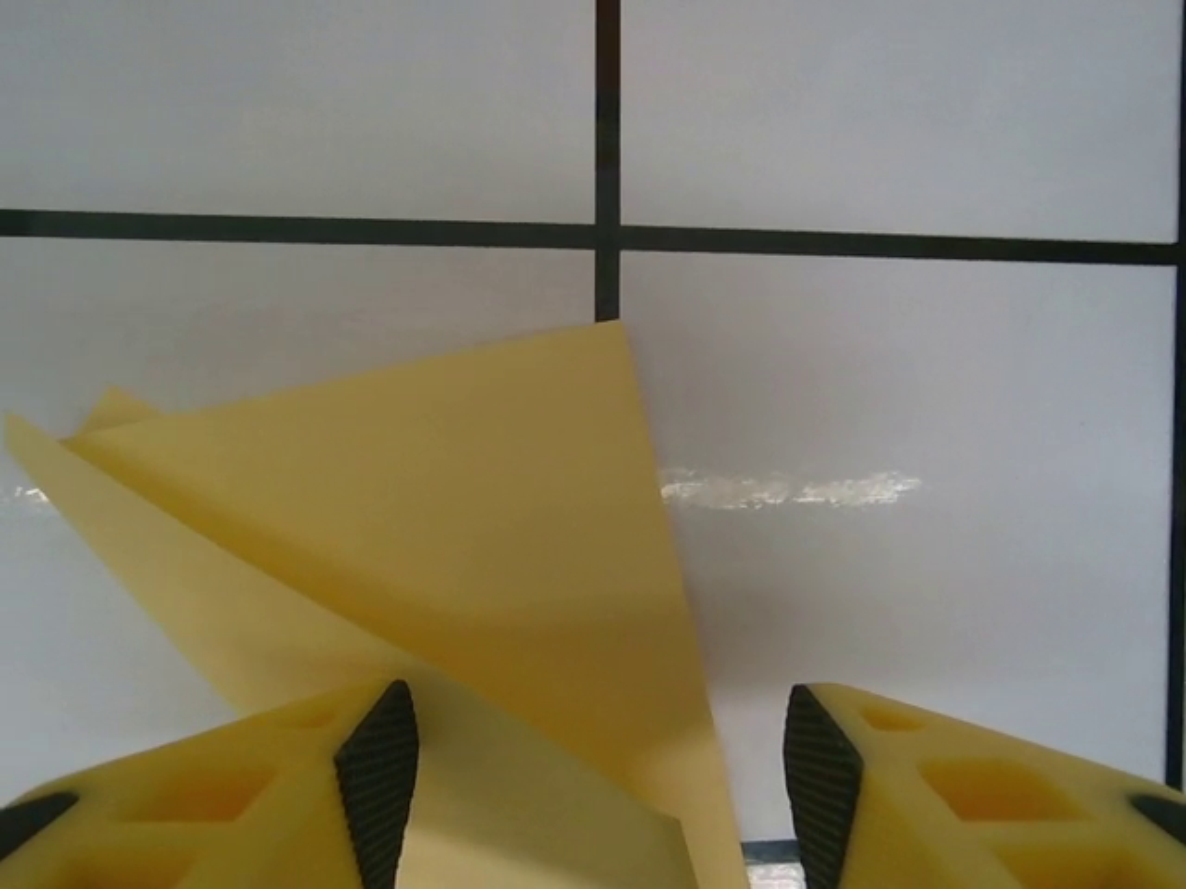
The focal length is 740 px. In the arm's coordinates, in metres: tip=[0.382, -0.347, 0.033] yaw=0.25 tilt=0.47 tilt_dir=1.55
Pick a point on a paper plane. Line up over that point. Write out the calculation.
Paper plane: at (464, 538)
Going straight down, the gripper lands at: (580, 664)
Error right in the picture ≈ -0.018 m
Error up in the picture ≈ 0.020 m
Picture right, in the arm's axes = (cos(yaw), sin(yaw)) = (cos(0.25), sin(0.25)) = (0.969, 0.247)
Picture up, in the arm's axes = (-sin(yaw), cos(yaw)) = (-0.247, 0.969)
Move = error right × picture right + error up × picture up = -0.018 × (0.969, 0.247) + 0.020 × (-0.247, 0.969) = (-0.022, 0.015) m
New position = tip + move = (0.382, -0.347) + (-0.022, 0.015) = (0.360, -0.332) m
Length of the move = √((-0.022)² + 0.015²) = 0.027 m
Lined up already (within 0.02 m)? 0.027 ≥ 0.02, so no
